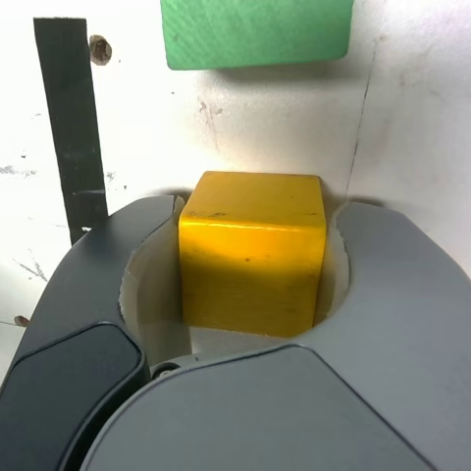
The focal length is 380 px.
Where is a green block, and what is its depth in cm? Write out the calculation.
Location: (256, 31)
Edge pixels: (163, 35), (349, 35)
Apparent size = 349 - 163 = 186 px
True size ≈ 4.0 cm
Depth = focal length * true size / apparent size = 380 * 4.0 / 186 = 8.2 cm
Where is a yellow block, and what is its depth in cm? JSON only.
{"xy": [252, 266], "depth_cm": 10.9}
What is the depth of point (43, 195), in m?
0.166
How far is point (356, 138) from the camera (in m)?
0.124
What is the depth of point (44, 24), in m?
0.130
